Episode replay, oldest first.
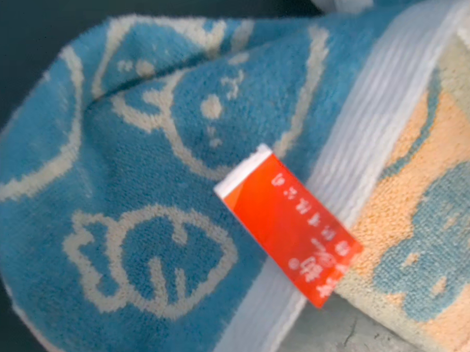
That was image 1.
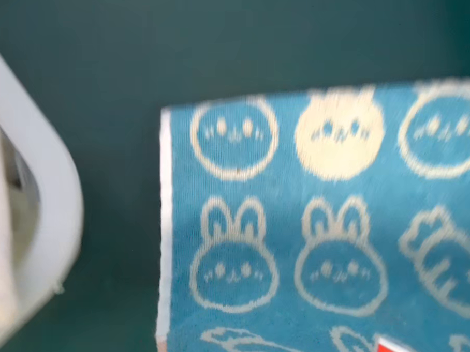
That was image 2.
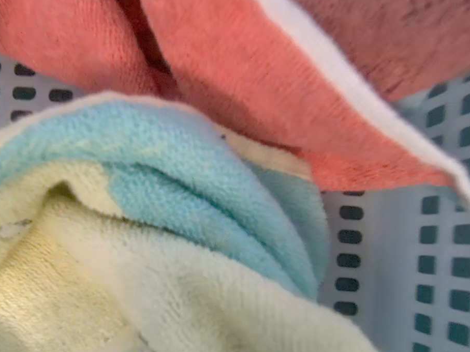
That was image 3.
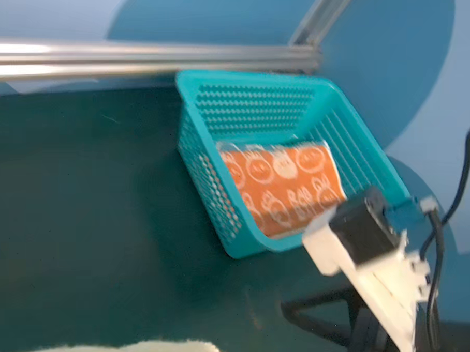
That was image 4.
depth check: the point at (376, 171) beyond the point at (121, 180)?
yes
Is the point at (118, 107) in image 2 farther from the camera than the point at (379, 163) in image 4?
no
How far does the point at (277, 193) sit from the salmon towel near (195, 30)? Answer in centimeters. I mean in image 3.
4.8 cm
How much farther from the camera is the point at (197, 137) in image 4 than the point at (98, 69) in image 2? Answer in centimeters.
20.9 cm
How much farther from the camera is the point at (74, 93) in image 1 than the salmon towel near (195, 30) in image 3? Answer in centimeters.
2.8 cm
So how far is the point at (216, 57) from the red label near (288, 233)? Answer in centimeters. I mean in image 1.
6.3 cm
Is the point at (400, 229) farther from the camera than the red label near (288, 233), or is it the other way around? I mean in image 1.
the point at (400, 229)
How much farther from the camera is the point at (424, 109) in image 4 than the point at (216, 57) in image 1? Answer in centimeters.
49.8 cm
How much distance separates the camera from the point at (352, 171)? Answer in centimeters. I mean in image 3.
11.6 cm
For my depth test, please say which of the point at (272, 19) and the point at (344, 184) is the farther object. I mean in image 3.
the point at (344, 184)
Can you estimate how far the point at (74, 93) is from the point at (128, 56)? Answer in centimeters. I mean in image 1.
2.2 cm
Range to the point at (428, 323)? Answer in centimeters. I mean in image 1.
13.4 cm
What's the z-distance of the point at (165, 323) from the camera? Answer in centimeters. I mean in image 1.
10.6 cm
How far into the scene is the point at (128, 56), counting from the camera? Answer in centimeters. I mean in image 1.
12.1 cm
